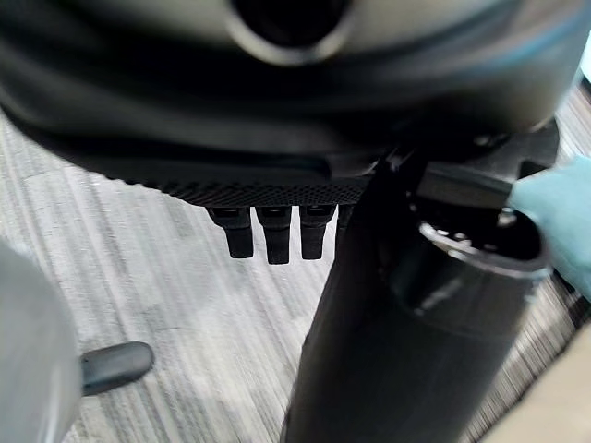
Find the distance between the surface at x=398, y=353 and the surface at x=328, y=316. (in metres) Round it.
Answer:
0.02
Determine the distance from the surface at x=181, y=407 to the surface at x=504, y=326. (in metres) Round it.
Answer:
0.63
Need to know if the surface at x=181, y=407 is further from the camera than the surface at x=398, y=353. Return a boolean.
Answer:
true
